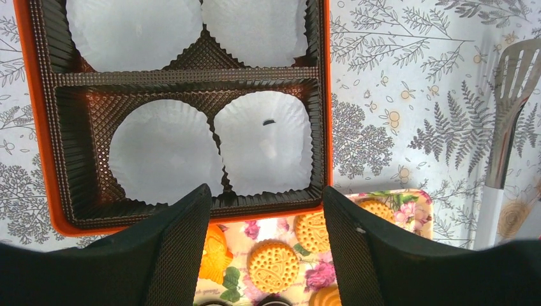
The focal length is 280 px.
Suppose the camera sits at the origin with axes x right, y down, z forward. Where, in mm, is the round tan cookie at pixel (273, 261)?
Answer:
(1, 99, 256)
